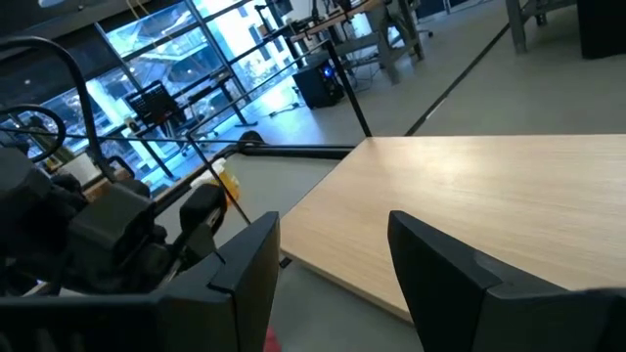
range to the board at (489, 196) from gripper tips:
156 millimetres.
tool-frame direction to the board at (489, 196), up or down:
Down.
